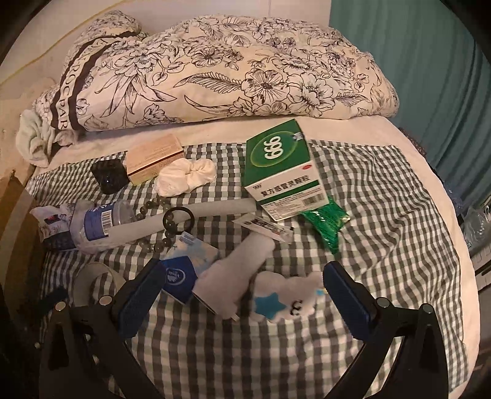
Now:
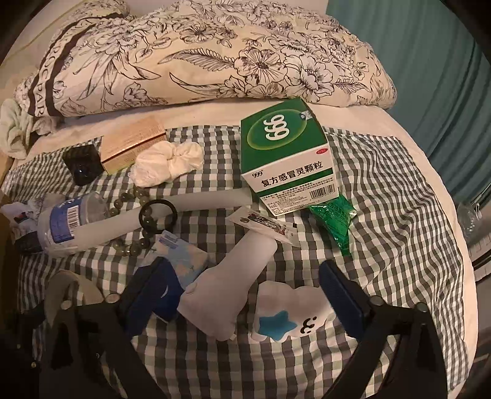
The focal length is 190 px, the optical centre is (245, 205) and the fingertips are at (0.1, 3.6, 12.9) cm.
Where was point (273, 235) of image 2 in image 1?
[272, 236]
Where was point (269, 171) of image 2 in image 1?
[266, 184]
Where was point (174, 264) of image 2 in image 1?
[191, 258]
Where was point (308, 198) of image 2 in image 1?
[302, 205]
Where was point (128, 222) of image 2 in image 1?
[152, 225]
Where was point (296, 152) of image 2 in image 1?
[287, 168]
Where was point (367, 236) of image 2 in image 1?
[357, 238]
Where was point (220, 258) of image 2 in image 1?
[228, 254]
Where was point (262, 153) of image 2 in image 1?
[261, 169]
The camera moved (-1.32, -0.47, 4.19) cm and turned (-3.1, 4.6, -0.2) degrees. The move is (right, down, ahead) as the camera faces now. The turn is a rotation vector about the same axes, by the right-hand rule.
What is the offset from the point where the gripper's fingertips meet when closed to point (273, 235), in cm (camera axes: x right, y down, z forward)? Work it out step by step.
Same point in image 1: (272, 236)
Lens distortion: small
Corrected for the turn = (272, 236) rotated by (3.1, -4.6, 0.2) degrees = (256, 225)
Disparity in x = 256 - 273 = -17 px
Pixels from centre = 256 - 245 = 11 px
Depth = (focal length * move right - pixels from centre * move ahead) / disparity = (190 * (-1.32) - 11 * 4.19) / (-17) = (-250.8 - 46.09) / (-17) = -296.89 / (-17) = 17.5 cm
Right of the camera = (x - centre x) * depth / focal length = (273 - 245) * 17.5 / 190 = 2.6 cm
Down from the camera = (y - centre y) * depth / focal length = (235 - 205) * 17.5 / 190 = 2.8 cm
Offset = (right, down, depth) - fingertips = (2.6, 2.8, 17.5) - (0.1, 3.6, 12.9) = (2.5, -0.8, 4.6) cm
Is that point where the fingertips would close? no
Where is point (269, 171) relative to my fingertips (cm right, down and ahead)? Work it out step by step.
Same point in image 1: (266, 184)
Lens distortion: small
Corrected for the turn = (266, 184) rotated by (3.1, -4.6, 0.2) degrees = (251, 174)
Disparity in x = 251 - 269 = -18 px
Pixels from centre = 251 - 245 = 6 px
Depth = (focal length * move right - pixels from centre * move ahead) / disparity = (190 * (-1.32) - 6 * 4.19) / (-18) = (-250.8 - 25.14) / (-18) = -275.94 / (-18) = 15.3 cm
Right of the camera = (x - centre x) * depth / focal length = (269 - 245) * 15.3 / 190 = 1.9 cm
Down from the camera = (y - centre y) * depth / focal length = (171 - 205) * 15.3 / 190 = -2.7 cm
Offset = (right, down, depth) - fingertips = (1.9, -2.7, 15.3) - (0.1, 3.6, 12.9) = (1.8, -6.3, 2.4) cm
Is that point where the fingertips would close? no
